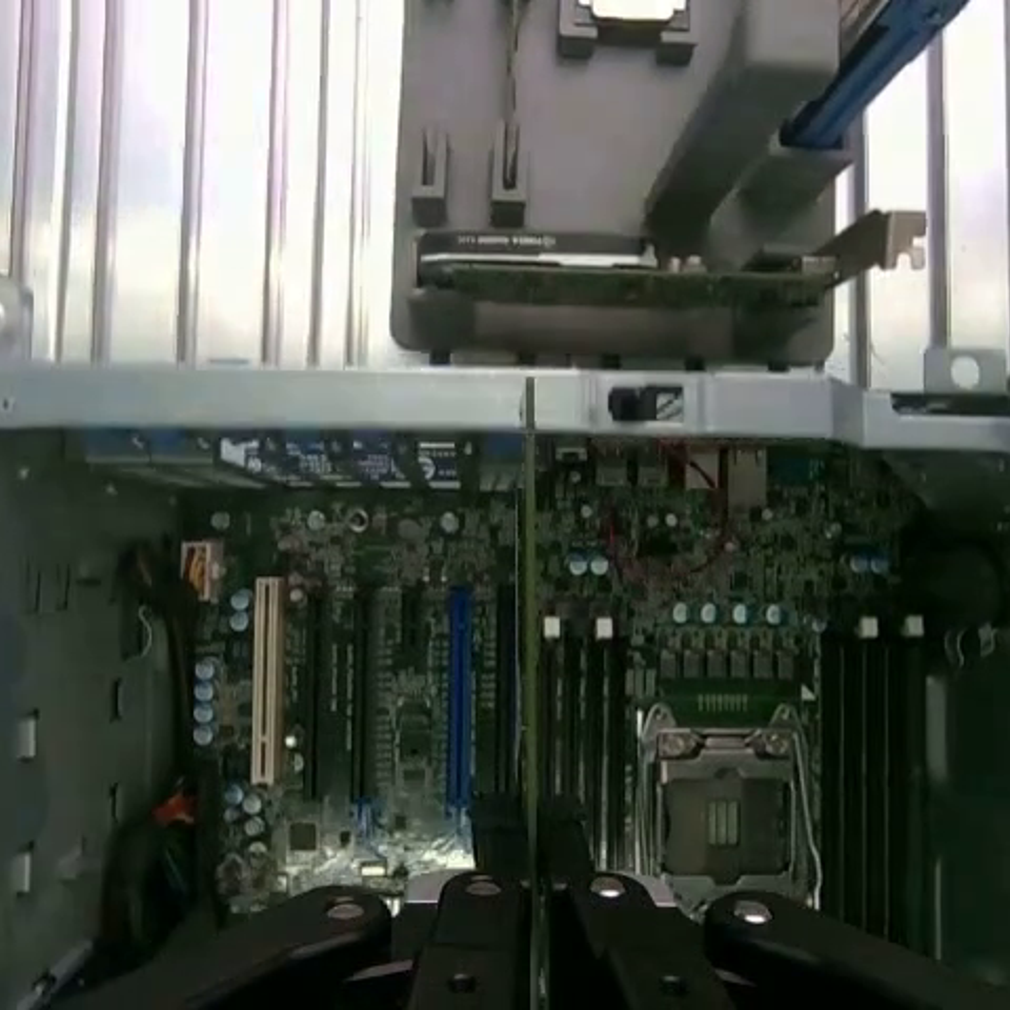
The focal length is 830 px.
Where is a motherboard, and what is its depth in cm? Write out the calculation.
Position in the image: (358, 703)
Opposite edges: (195, 677), (820, 674)
Apparent span = √((820 - 195)² + (677 - 674)²) = 625 px
Physical span ≈ 27.3 cm
Depth = focal length × physical span / apparent span = 830 × 27.3 / 625 = 36.3 cm
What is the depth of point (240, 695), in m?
0.361
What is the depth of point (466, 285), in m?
0.326
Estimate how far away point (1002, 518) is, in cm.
30.7
